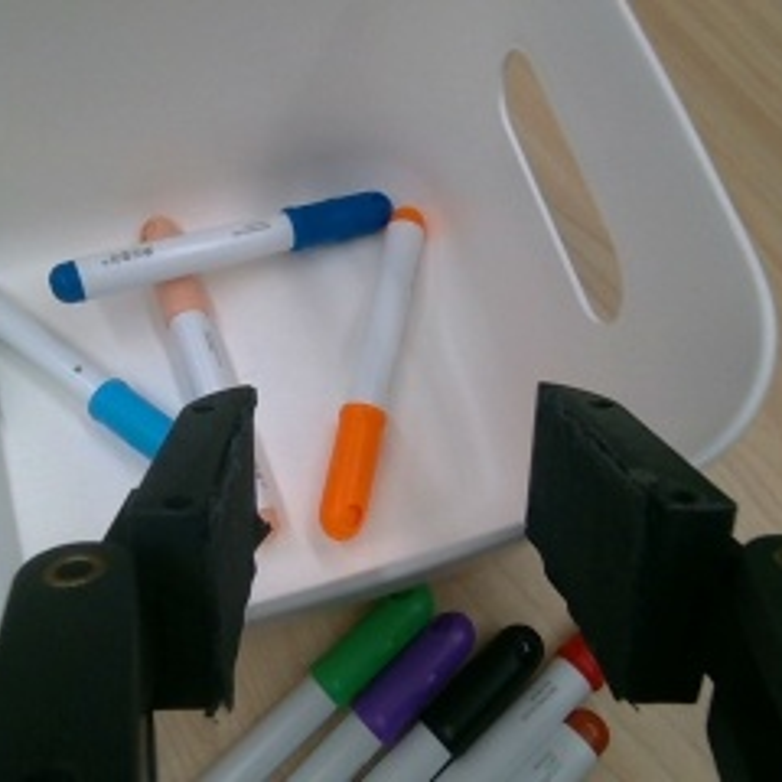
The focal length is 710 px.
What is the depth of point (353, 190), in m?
0.29
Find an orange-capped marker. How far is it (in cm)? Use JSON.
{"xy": [363, 405], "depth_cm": 25.5}
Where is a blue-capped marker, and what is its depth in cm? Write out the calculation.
Location: (216, 246)
Edge pixels: (48, 284), (392, 208)
Apparent size = √((392 − 48)² + (284 − 208)²) = 352 px
Physical size ≈ 13.3 cm
Distance = focal length × physical size / apparent size = 710 × 13.3 / 352 = 26.8 cm
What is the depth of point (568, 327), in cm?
19.8
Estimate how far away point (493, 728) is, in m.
0.22
